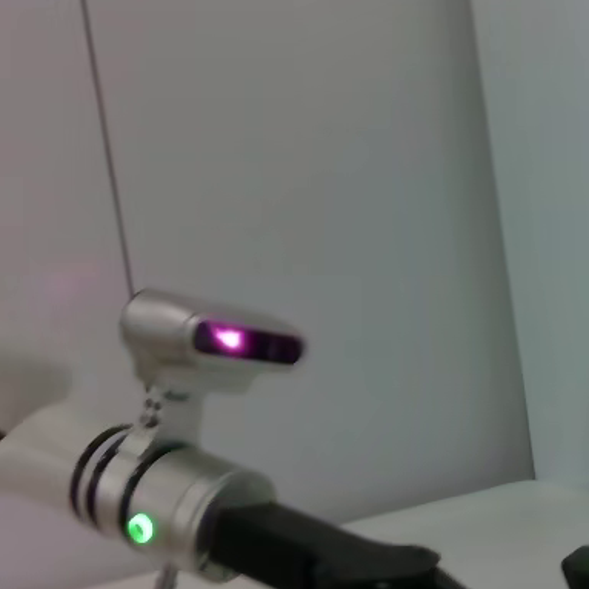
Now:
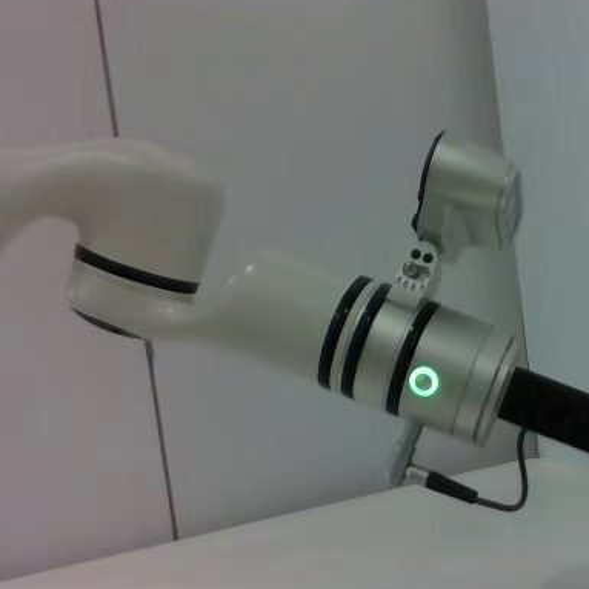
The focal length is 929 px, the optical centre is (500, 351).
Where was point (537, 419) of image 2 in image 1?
moved
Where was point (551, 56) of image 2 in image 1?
[539, 80]
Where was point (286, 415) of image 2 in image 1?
[279, 438]
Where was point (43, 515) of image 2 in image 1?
[36, 542]
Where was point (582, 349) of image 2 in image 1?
[573, 370]
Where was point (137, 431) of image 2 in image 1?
hidden
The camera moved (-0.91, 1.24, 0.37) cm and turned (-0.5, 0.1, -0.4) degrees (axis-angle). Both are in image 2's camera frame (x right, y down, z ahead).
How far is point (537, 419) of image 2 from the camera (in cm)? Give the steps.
In image 1: it moved, so can't triangulate
Estimated depth ≈ 40.5 cm
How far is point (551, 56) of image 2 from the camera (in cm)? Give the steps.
In image 1: (539, 80)
Lens distortion: small
Corrected for the turn = (539, 80) rotated by (0.5, -0.1, 0.4) degrees = (539, 71)
Parallax in y = 71 - 56 = 15 px
Pixels from centre = 71 - 351 = -280 px
Depth = (focal length * move down - pixels from centre * move ahead) / parallax = (929 * 1.24 - (-280) * 0.37) / 15 = (1151.96 - (-103.6)) / 15 = 1255.56 / 15 = 83.7 cm
